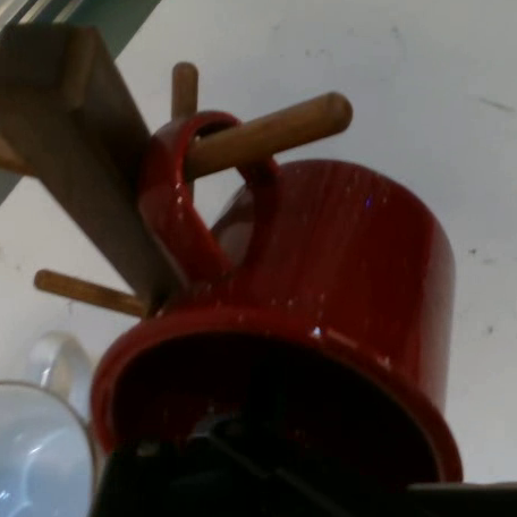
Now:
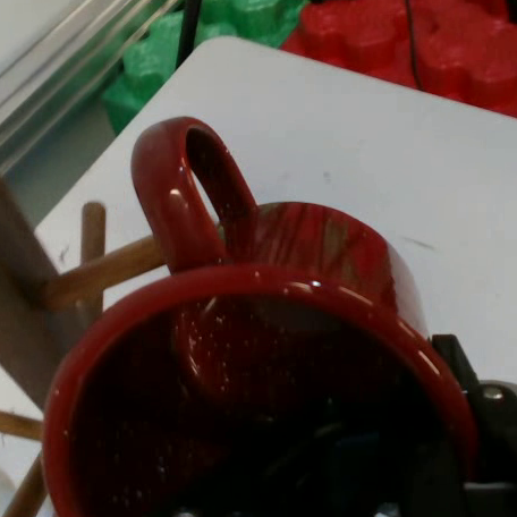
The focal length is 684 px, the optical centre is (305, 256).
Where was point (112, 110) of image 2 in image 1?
out of view
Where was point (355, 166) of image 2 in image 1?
[426, 18]
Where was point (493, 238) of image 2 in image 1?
out of view
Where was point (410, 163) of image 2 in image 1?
[489, 14]
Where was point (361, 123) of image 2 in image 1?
out of view
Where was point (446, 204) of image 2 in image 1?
out of view
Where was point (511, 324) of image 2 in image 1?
out of view
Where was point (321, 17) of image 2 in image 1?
out of view
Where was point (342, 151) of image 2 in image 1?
[412, 1]
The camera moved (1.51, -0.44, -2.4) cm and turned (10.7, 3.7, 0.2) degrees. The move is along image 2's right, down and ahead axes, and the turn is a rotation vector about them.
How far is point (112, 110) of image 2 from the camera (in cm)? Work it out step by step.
Same point in image 1: out of view, so can't triangulate
Estimated depth ≈ 80.5 cm
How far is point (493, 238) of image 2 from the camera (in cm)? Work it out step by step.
Same point in image 1: out of view, so can't triangulate
Estimated depth ≈ 54.8 cm
